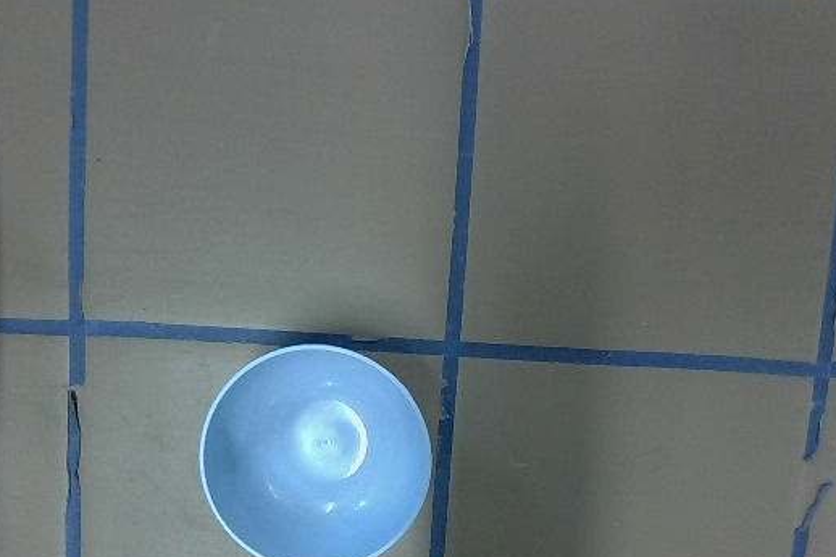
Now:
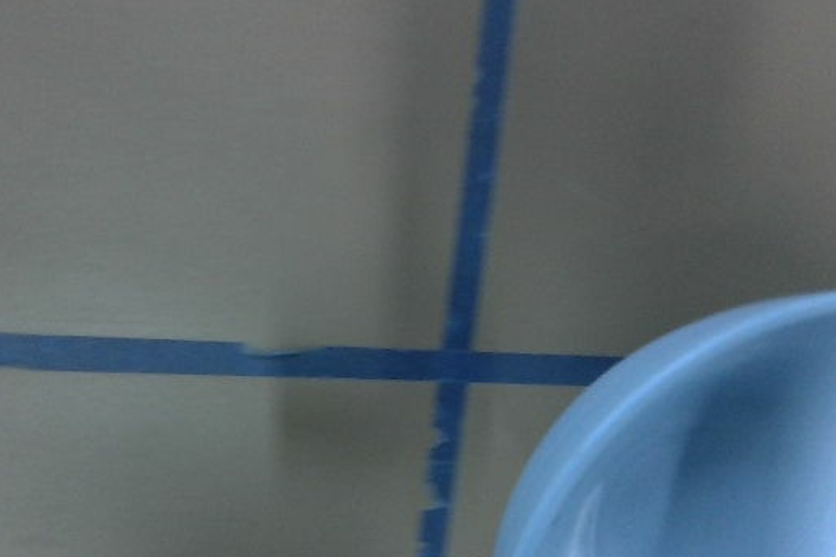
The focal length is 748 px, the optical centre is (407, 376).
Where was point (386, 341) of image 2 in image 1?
[441, 335]
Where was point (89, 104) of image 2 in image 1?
[309, 227]
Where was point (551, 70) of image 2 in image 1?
[523, 203]
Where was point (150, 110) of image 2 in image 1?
[335, 229]
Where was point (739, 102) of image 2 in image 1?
[627, 215]
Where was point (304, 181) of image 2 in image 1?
[402, 259]
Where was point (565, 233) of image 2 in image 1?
[533, 282]
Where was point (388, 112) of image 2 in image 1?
[442, 226]
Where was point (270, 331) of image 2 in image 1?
[385, 329]
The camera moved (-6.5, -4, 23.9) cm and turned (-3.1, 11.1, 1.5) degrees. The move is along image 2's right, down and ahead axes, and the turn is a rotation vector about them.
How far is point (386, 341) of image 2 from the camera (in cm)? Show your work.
In image 1: (441, 335)
Lens distortion: small
Corrected for the turn = (441, 335) rotated by (3.1, -11.1, -1.5) degrees = (293, 295)
Shift in x = 293 − 386 = -93 px
Pixels from centre = 293 − 407 = -114 px
Depth = (focal length × move right − pixels from centre × move ahead) / shift = (748 × (-6.5) − (-114) × 23.9) / (-93) = (-4862 − (-2724.6)) / (-93) = -2137.4 / (-93) = 23.0 cm
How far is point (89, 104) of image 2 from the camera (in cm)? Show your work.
In image 1: (309, 227)
Lens distortion: small
Corrected for the turn = (309, 227) rotated by (3.1, -11.1, -1.5) degrees = (149, 181)
Shift in y = 181 − 104 = 77 px
Pixels from centre = 181 − 376 = -195 px
Depth = (focal length × move down − pixels from centre × move ahead) / shift = (748 × (-4) − (-195) × 23.9) / 77 = (-2992 − (-4660.5)) / 77 = 1668.5 / 77 = 21.7 cm
